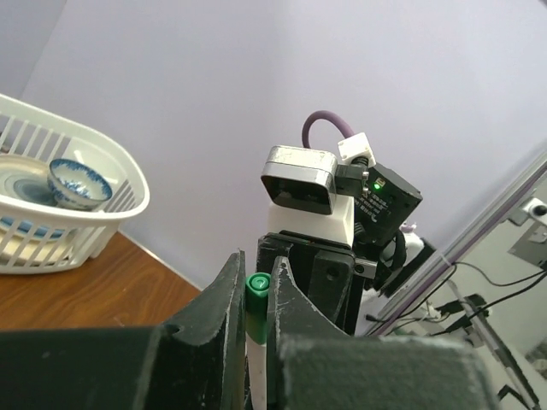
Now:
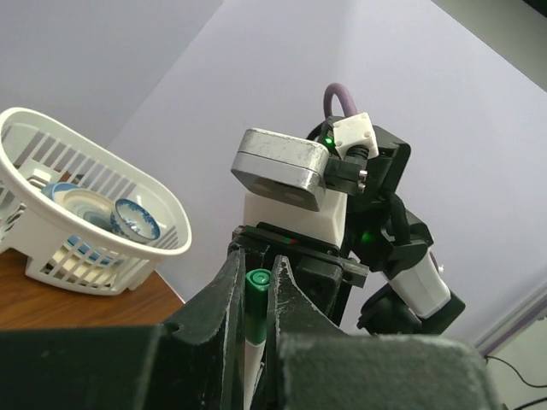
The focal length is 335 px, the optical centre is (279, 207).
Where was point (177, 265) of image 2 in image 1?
[139, 219]
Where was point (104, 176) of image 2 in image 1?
[27, 133]
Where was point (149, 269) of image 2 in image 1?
[110, 233]
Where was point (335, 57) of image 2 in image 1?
out of view
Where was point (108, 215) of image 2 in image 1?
[45, 180]
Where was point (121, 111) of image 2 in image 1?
[27, 47]
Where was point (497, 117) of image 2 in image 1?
[465, 17]
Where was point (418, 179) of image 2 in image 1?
[384, 97]
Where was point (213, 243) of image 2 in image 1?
[173, 191]
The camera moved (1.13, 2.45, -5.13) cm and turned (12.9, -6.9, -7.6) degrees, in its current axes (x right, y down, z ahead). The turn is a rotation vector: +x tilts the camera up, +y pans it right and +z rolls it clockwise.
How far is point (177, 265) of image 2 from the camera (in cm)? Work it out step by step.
In image 1: (139, 219)
Lens distortion: small
With the camera's turn undone = (139, 219) rotated by (-12.9, 6.9, 7.6) degrees = (176, 278)
Shift in y = 278 - 265 = 13 px
Pixels from centre = 278 - 207 = 71 px
Depth = (focal length · move down - pixels from centre · move ahead) / shift = (335 · 2.45 - 71 · (-5.13)) / 13 = (820.75 - (-364.23)) / 13 = 1184.98 / 13 = 91.2 cm
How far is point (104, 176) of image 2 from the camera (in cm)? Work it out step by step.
In image 1: (27, 133)
Lens distortion: small
With the camera's turn undone = (27, 133) rotated by (-12.9, 6.9, 7.6) degrees = (97, 185)
Shift in y = 185 - 176 = 9 px, too small to triangulate
Estimated depth ≈ 79.2 cm
